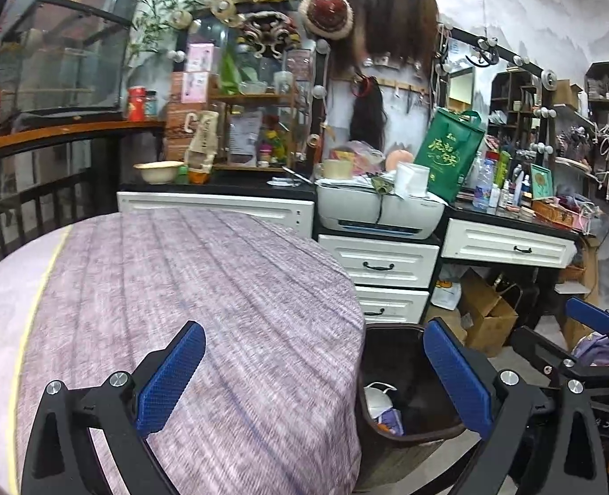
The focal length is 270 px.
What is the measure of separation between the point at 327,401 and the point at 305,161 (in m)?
1.037

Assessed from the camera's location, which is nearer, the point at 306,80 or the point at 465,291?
the point at 306,80

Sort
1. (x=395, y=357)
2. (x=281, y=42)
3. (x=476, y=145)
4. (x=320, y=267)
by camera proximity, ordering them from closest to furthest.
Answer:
(x=320, y=267) → (x=395, y=357) → (x=476, y=145) → (x=281, y=42)

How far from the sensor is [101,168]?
47.32 inches

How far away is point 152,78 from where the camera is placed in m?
1.081

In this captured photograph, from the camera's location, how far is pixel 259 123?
97.3 cm

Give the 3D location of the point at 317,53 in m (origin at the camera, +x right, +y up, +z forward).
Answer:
(0.047, 0.818, 0.941)

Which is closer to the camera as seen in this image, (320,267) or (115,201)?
(320,267)

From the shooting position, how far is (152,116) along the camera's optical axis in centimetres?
104.8

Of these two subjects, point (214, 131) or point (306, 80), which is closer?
point (214, 131)

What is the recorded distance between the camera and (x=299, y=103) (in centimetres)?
104.3

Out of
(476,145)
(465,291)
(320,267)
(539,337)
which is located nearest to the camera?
(539,337)

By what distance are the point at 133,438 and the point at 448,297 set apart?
128.1 centimetres

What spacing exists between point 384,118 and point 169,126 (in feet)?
3.131

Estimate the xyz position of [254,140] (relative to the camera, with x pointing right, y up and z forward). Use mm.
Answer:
(-199, 417, 995)

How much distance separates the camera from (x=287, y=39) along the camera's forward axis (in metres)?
0.899

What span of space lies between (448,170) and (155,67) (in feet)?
4.927

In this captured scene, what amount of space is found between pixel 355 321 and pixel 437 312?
959 millimetres

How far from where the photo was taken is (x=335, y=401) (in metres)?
0.213

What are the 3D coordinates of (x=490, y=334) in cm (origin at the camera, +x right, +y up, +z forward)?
(88.5, -42.3, 103.7)

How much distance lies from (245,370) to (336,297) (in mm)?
174

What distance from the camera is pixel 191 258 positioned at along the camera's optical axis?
0.448 metres

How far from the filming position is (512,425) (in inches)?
1.74
